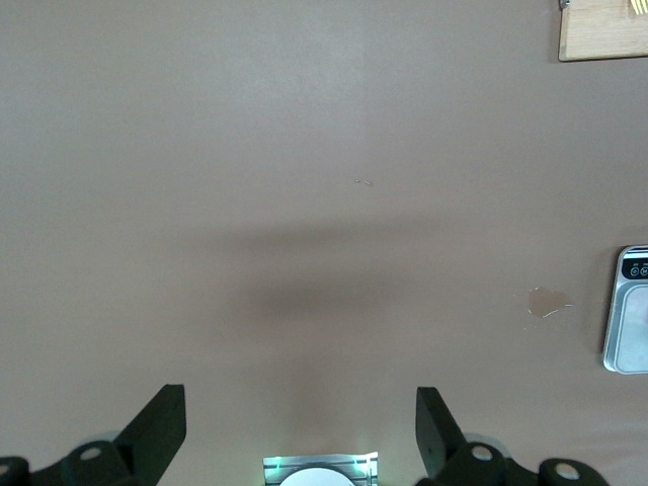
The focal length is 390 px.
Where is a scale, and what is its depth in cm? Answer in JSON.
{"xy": [633, 324], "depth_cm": 56.7}
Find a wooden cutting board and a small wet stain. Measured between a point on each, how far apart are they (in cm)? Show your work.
Wooden cutting board: pixel (604, 30), depth ~ 49.1 cm
Small wet stain: pixel (547, 300), depth ~ 59.4 cm
Difference in the image plane ~ 35.3 cm
Depth difference = 59.4 - 49.1 = 10.3 cm
Straight-line distance = sqrt(difference in the image plane**2 + depth difference**2) = sqrt(35.3**2 + 10.3**2) = 36.8 cm
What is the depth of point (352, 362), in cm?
61.7
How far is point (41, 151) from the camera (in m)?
0.52
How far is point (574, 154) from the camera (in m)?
0.54
